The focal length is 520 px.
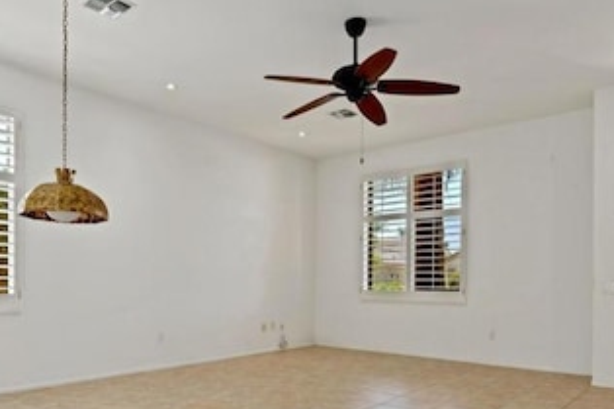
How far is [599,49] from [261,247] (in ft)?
15.2

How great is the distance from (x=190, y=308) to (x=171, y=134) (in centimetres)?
220

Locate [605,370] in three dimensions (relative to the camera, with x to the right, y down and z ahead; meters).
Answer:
(3.08, 1.77, 5.49)

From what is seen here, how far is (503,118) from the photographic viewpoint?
6.91m

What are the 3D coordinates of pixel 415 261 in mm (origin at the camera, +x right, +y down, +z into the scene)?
(1539, 878, 7671)

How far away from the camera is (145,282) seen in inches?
236

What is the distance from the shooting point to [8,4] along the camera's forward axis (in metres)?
3.97

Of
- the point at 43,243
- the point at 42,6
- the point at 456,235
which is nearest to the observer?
the point at 42,6

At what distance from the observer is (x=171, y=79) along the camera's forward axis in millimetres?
5448

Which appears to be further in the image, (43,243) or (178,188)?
(178,188)

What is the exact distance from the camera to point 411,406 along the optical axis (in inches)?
173

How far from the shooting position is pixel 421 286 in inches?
297

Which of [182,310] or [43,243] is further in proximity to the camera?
[182,310]

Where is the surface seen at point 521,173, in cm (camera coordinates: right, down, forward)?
(265, -32, 696)

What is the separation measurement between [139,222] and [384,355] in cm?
394

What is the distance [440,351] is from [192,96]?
4.64 meters

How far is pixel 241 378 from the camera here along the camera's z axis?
5494 millimetres

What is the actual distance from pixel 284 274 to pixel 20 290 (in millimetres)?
4144

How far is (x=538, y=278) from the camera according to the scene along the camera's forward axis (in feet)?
21.8

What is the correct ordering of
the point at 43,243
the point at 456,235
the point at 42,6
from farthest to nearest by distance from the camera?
1. the point at 456,235
2. the point at 43,243
3. the point at 42,6

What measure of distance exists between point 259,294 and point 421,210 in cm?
264

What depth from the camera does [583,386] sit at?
215 inches

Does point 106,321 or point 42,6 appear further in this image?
point 106,321
